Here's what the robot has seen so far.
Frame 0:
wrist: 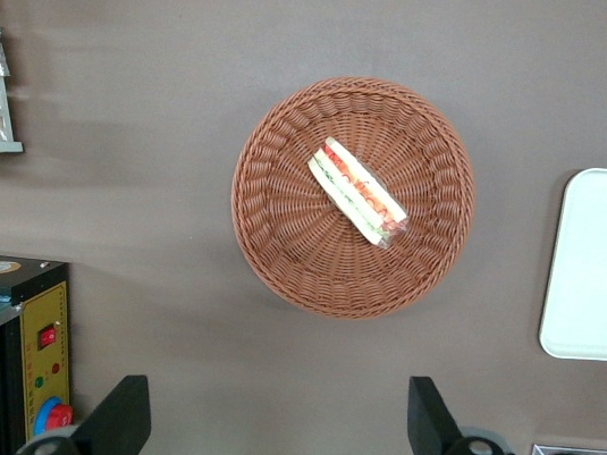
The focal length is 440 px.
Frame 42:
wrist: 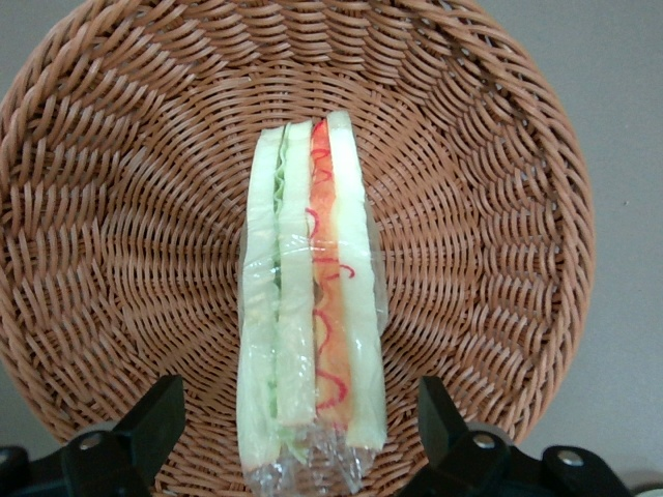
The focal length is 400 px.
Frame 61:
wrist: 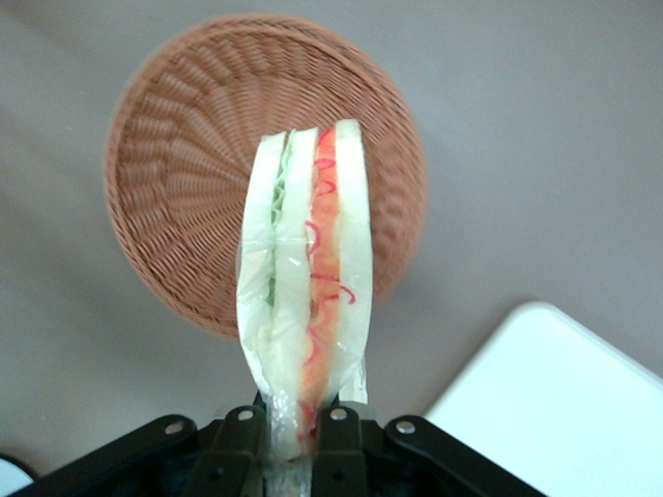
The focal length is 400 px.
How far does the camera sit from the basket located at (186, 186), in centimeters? 40.5 cm
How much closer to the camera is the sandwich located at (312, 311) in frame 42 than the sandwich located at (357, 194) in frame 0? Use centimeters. 34.7 cm
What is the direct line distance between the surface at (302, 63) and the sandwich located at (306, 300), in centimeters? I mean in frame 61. 27.9 cm
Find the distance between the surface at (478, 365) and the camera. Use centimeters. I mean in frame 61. 43.8 cm
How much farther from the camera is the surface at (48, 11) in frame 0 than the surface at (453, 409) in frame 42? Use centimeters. 44.2 cm
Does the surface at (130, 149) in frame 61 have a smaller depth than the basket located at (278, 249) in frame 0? yes
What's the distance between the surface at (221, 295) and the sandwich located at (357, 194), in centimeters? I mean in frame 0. 25.5 cm
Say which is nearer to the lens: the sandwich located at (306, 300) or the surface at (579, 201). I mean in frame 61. the sandwich located at (306, 300)
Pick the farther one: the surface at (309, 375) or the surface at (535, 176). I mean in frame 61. the surface at (535, 176)
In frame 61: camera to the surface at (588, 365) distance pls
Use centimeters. 43.0 cm
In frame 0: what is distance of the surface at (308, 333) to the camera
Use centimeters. 62.2 cm
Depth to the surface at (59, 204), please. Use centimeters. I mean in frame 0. 60.5 cm
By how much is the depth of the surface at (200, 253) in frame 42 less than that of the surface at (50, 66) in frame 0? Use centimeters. 34.5 cm
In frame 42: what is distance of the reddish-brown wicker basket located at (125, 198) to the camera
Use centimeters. 22.4 cm
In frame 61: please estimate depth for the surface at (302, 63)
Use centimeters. 35.3 cm
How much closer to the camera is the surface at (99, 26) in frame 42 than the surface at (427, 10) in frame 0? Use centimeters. 37.4 cm
